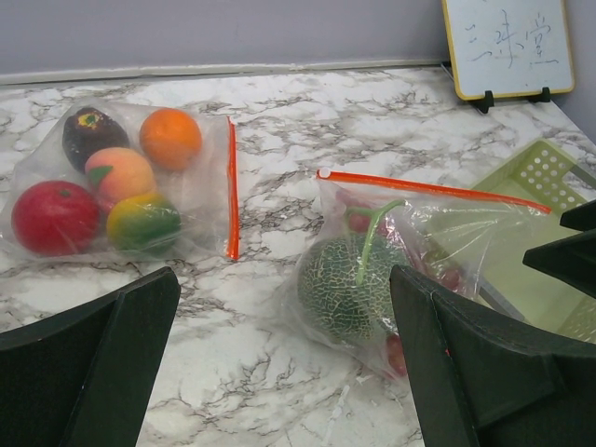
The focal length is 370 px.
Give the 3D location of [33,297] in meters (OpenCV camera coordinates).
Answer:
(-0.283, 0.073, 0.382)

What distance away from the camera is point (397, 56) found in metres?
0.76

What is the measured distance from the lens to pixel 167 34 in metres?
0.59

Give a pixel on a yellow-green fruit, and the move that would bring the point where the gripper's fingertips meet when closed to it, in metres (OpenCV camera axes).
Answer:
[144,223], offset (-0.152, -0.024, 0.220)

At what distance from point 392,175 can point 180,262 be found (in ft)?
1.10

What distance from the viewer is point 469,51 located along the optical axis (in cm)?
66.8

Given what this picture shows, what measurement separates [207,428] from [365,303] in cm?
19.3

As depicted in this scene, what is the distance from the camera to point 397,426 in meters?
0.37

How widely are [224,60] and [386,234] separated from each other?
49.2cm

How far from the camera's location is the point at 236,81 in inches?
24.79

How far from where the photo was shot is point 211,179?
0.46 metres

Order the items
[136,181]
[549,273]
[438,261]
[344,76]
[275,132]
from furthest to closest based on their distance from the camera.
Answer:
[344,76]
[275,132]
[136,181]
[438,261]
[549,273]

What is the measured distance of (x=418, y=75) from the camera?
2.390 feet

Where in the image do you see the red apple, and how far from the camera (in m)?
(55, 217), 0.360 m

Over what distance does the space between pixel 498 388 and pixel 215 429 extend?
338 mm

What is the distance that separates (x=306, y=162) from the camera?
0.55 metres

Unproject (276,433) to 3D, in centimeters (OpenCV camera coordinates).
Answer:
(-2.4, 19.8, 34.9)

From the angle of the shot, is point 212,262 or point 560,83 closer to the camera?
point 212,262

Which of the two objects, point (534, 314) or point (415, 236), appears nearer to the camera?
point (415, 236)
